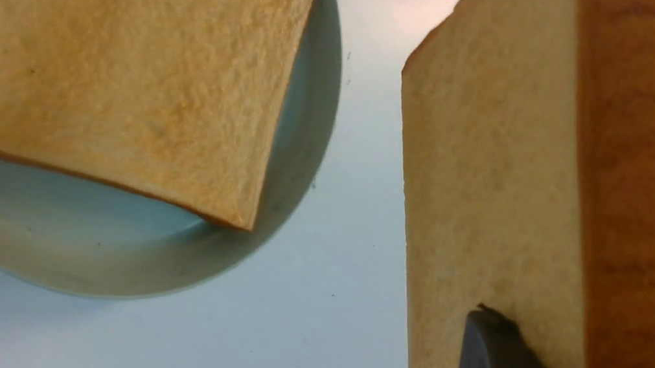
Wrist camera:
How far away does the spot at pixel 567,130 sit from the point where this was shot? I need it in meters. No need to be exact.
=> about 0.08m
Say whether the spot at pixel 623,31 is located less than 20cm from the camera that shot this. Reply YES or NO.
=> YES
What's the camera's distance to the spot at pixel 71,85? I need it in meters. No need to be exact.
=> about 0.18m
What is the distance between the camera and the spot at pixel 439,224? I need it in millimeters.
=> about 141mm
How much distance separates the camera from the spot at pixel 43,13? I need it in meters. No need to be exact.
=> about 0.18m
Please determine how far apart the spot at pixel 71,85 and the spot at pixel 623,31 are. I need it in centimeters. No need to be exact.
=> about 16cm
